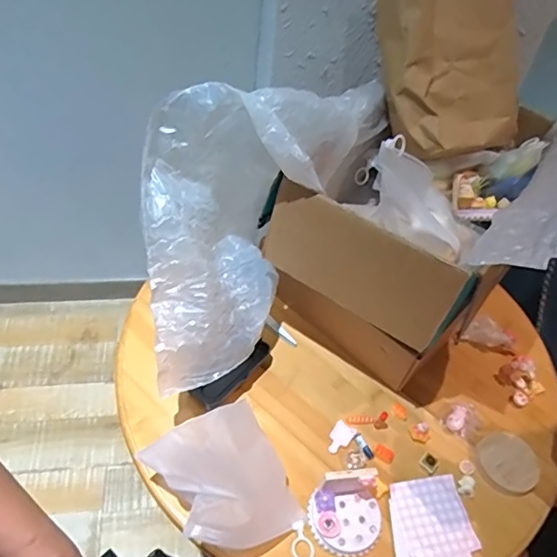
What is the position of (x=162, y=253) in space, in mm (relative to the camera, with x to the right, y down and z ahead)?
(-119, -25, 516)

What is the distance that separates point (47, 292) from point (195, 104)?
3.004ft

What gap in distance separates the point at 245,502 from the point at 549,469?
367mm

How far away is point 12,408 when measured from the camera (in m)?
1.085

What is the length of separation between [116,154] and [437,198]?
1.832 feet

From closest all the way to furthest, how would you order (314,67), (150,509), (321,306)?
(321,306)
(314,67)
(150,509)

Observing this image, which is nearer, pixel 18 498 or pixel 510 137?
pixel 18 498

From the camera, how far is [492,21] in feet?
1.999

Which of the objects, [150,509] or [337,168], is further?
[150,509]

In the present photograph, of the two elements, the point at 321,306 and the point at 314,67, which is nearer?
the point at 321,306

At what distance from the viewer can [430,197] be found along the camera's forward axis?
2.039 ft

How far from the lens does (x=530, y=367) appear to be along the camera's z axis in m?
0.646

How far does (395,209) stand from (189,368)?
27.4 cm

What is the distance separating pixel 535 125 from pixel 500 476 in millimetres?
447

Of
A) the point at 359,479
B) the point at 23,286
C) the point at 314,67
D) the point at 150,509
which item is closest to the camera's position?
the point at 359,479

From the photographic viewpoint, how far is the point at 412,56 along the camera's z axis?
0.581 m

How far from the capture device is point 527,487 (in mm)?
567

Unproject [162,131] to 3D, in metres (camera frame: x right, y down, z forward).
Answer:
(-0.116, -0.146, 0.505)

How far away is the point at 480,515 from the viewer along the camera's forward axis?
54.7 centimetres

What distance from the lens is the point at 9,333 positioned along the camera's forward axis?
3.959 feet

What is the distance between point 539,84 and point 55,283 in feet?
3.851

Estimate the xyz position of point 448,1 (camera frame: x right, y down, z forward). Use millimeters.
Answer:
(201, -328, 599)

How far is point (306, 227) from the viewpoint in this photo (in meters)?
0.541
